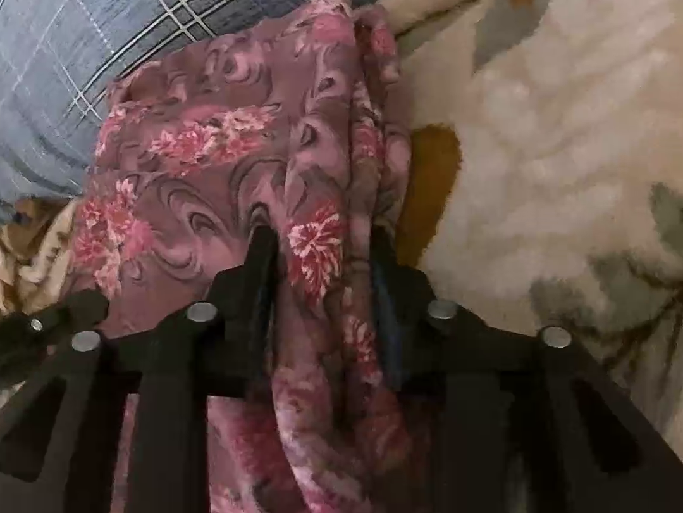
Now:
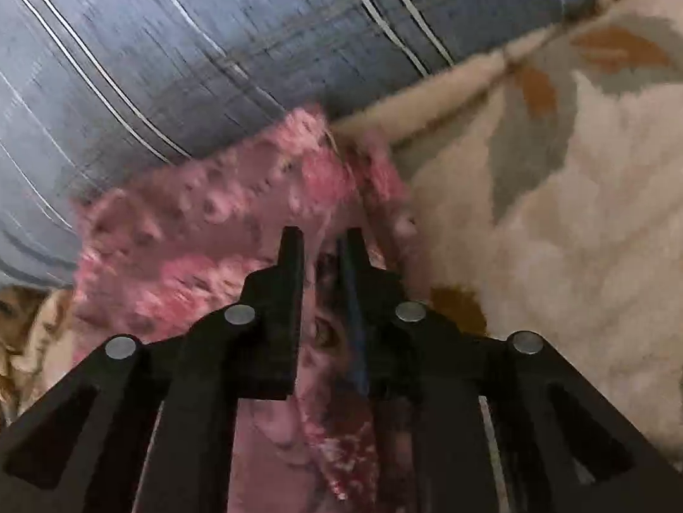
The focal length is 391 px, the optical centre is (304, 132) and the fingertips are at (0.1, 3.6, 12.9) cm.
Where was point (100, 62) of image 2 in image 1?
out of view
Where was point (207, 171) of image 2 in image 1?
[235, 39]
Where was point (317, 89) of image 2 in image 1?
out of view
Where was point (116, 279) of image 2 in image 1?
[138, 126]
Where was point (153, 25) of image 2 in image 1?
out of view
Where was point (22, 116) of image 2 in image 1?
[73, 9]
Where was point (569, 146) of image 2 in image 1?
[541, 21]
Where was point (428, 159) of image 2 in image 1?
[423, 42]
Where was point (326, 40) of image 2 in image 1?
out of view
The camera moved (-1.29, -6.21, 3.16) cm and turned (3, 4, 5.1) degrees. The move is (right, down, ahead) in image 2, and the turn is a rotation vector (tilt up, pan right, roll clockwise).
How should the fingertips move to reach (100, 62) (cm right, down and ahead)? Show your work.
In image 1: out of view, so can't triangulate
Estimated depth ~ 20.8 cm
Right of the camera ~ -12.2 cm
Down from the camera ~ -4.2 cm
Offset = (right, down, depth) - fingertips = (-12.2, -4.2, 20.8) - (0.1, 3.6, 12.9) = (-12.3, -7.8, 7.9) cm
Between the fingers? no
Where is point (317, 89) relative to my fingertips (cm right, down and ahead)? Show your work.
In image 1: out of view, so can't triangulate
Estimated depth ~ 21.2 cm
Right of the camera = (x - centre x) * depth / focal length = (317 - 304) * 21.2 / 391 = 0.7 cm
Down from the camera = (y - centre y) * depth / focal length = (89 - 132) * 21.2 / 391 = -2.3 cm
Offset = (right, down, depth) - fingertips = (0.7, -2.3, 21.2) - (0.1, 3.6, 12.9) = (0.6, -5.9, 8.3) cm
Between the fingers? no
